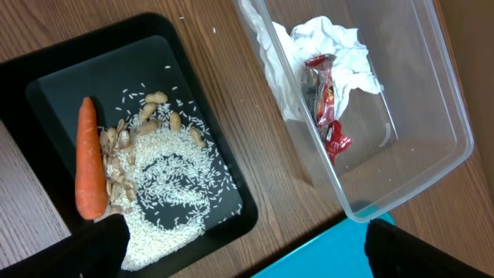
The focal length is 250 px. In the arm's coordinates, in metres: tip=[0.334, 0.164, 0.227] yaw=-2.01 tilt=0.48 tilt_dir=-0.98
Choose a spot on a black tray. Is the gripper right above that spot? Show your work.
Black tray: at (43, 137)
Going straight down, the gripper lands at: (200, 158)
Offset right in the image ≈ -0.172 m
Offset up in the image ≈ 0.027 m
Image right, in the arm's axes = (cos(yaw), sin(yaw)) = (cos(-2.01), sin(-2.01)) = (-0.425, -0.905)
Image up, in the arm's axes = (-sin(yaw), cos(yaw)) = (0.905, -0.425)
Move = offset right × image right + offset up × image up = -0.172 × (-0.425, -0.905) + 0.027 × (0.905, -0.425) = (0.098, 0.144) m
Target = tip + move = (0.334, 0.164) + (0.098, 0.144) = (0.432, 0.308) m
Length of the move = √(0.098² + 0.144²) = 0.174 m
Lined up (within 0.02 m)? 0.174 ≥ 0.02, so no
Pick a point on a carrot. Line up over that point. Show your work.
Carrot: at (91, 196)
Going straight down, the gripper lands at: (200, 158)
Offset right in the image ≈ -0.119 m
Offset up in the image ≈ -0.037 m
Image right, in the arm's axes = (cos(yaw), sin(yaw)) = (cos(-2.01), sin(-2.01)) = (-0.425, -0.905)
Image up, in the arm's axes = (-sin(yaw), cos(yaw)) = (0.905, -0.425)
Move = offset right × image right + offset up × image up = -0.119 × (-0.425, -0.905) + (-0.037) × (0.905, -0.425) = (0.017, 0.123) m
Target = tip + move = (0.334, 0.164) + (0.017, 0.123) = (0.351, 0.287) m
Length of the move = √(0.017² + 0.123²) = 0.124 m
Lined up to begin with (within 0.02 m)? 0.124 ≥ 0.02, so no
